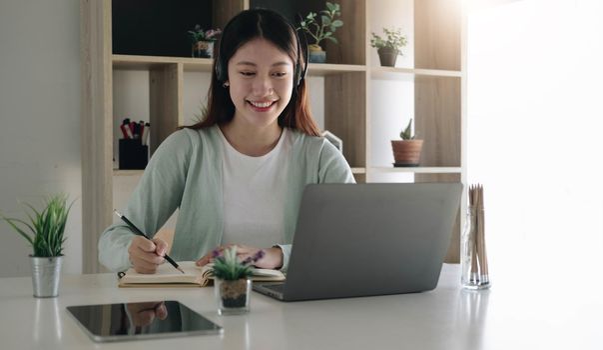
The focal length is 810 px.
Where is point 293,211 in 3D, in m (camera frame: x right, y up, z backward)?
(-0.03, -0.11, -2.41)

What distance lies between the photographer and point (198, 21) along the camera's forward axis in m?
3.69

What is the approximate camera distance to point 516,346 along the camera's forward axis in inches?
49.6

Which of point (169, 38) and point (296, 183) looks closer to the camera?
point (296, 183)

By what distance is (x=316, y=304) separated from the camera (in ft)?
5.24

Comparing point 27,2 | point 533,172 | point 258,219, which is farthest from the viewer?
point 533,172

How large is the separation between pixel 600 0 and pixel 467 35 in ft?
2.18

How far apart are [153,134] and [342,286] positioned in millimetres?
2150

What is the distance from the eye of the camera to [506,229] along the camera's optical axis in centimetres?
420

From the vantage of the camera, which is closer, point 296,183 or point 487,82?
point 296,183

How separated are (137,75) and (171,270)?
75.0 inches

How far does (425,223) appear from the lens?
1728 millimetres

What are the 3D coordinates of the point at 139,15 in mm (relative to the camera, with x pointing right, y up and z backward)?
(-710, 697, -3562)

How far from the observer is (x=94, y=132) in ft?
11.0

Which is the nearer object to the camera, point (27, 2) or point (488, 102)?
point (27, 2)

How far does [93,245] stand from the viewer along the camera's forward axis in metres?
3.36

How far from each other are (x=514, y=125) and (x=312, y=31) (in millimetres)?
1148

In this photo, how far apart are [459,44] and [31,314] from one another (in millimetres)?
2930

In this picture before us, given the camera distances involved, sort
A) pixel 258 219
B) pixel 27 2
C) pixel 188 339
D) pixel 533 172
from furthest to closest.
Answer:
pixel 533 172, pixel 27 2, pixel 258 219, pixel 188 339

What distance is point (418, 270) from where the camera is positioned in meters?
1.74

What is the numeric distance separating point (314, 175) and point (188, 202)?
0.39 m

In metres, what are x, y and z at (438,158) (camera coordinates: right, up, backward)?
(0.70, 0.08, -4.16)

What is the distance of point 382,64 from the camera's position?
389cm
